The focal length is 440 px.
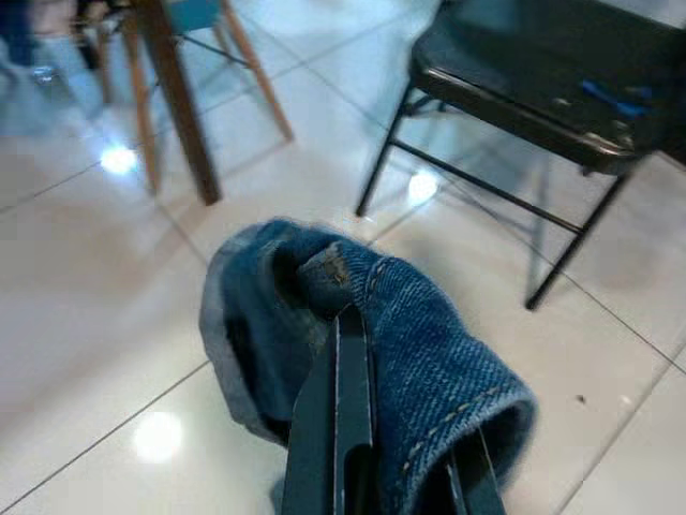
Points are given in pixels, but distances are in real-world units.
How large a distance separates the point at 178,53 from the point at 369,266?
712mm

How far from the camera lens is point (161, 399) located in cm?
75.3

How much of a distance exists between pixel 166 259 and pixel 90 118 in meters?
0.455

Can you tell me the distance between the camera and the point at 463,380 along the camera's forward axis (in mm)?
70

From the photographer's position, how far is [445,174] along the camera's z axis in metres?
1.024

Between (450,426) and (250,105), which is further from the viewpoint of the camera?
(250,105)

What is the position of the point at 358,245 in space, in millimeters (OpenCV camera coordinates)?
(4, -4, 134)

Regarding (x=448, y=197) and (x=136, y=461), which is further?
(x=448, y=197)

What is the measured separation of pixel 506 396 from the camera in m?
0.068

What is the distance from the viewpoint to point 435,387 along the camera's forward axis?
70mm

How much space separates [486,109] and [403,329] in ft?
1.920

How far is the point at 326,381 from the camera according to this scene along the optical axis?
3.10 inches

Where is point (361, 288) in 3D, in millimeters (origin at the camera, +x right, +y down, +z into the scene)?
(4, 7, 103)

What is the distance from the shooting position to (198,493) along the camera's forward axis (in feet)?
2.245

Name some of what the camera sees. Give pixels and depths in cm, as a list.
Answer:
- blue denim garment (429,353): 7.7 cm

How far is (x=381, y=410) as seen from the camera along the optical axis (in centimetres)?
7.3

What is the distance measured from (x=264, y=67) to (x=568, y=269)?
91.1 centimetres
